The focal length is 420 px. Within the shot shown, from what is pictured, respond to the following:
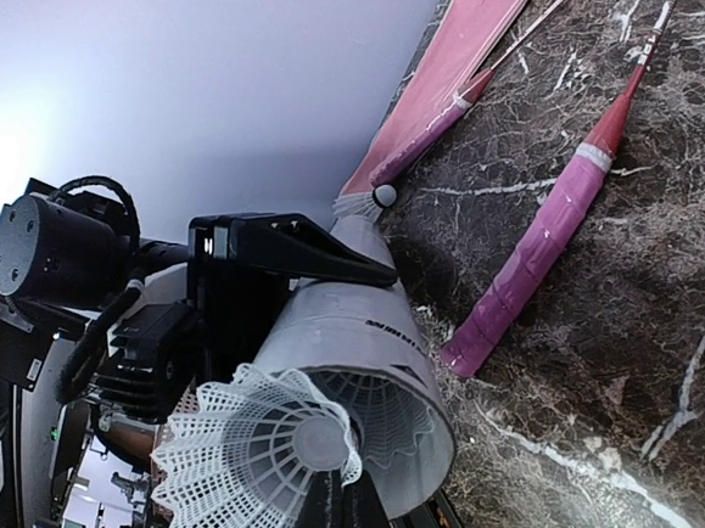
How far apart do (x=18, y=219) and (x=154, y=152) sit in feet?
1.76

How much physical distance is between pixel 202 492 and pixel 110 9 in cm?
78.0

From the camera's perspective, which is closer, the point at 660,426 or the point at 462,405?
the point at 660,426

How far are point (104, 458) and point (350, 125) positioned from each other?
3671mm

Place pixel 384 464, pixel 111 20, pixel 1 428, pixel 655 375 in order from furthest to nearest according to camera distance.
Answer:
pixel 1 428
pixel 111 20
pixel 655 375
pixel 384 464

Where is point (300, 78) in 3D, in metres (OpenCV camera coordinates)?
(-0.090, -0.325, 0.677)

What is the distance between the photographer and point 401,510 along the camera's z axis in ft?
0.37

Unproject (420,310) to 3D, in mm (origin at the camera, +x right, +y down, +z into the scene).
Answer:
(61, 42, 370)

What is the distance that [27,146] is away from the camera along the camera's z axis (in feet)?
1.91

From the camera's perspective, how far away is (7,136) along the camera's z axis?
562mm

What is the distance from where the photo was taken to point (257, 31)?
2.080ft

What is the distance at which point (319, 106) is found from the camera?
27.55 inches

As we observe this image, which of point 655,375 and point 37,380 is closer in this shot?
point 655,375

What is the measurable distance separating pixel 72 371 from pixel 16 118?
2.399 feet

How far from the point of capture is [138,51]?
59.1cm

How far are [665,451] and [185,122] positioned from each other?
0.74m

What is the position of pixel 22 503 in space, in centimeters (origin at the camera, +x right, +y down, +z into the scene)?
(-340.3, 245.7, 285.8)

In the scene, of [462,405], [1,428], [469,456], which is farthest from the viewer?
[1,428]

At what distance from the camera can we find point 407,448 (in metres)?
0.13

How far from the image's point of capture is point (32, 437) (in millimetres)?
3147

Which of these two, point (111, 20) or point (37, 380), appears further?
point (37, 380)

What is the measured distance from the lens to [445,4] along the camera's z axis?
1.990 ft

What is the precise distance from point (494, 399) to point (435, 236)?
7.27 inches
